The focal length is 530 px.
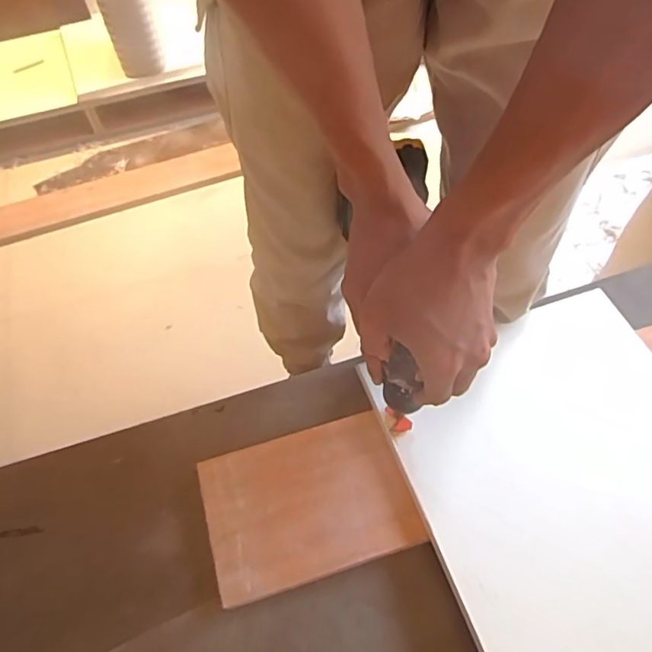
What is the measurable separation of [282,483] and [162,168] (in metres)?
0.991

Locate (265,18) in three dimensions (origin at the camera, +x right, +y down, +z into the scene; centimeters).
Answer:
(-3.4, -17.2, 29.5)

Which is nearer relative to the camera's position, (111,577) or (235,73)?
(235,73)

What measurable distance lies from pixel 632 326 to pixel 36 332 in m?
1.078

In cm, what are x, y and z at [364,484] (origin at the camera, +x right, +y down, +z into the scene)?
(4.0, 16.6, 55.3)

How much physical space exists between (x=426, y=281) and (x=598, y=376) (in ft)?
1.290

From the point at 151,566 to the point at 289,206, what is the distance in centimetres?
38.6

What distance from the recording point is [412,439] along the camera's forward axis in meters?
0.558

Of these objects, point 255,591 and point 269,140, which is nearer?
point 269,140

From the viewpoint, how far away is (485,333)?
36.5cm

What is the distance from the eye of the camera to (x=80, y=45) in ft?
4.880

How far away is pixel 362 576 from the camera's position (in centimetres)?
53.1

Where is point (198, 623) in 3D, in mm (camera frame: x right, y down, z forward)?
(-123, 287, 509)

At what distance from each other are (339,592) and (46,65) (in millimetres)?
1492

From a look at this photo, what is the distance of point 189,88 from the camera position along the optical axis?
4.660ft

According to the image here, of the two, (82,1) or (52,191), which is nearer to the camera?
(52,191)

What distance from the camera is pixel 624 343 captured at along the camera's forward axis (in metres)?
0.639

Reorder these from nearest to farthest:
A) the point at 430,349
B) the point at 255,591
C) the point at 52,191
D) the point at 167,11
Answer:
the point at 430,349, the point at 255,591, the point at 52,191, the point at 167,11

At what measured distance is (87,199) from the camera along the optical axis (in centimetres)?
128.1

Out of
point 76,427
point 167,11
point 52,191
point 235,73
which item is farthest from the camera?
point 167,11

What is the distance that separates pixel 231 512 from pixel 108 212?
0.945 meters

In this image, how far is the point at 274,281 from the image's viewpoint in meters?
0.596

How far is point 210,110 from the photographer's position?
1.423 meters
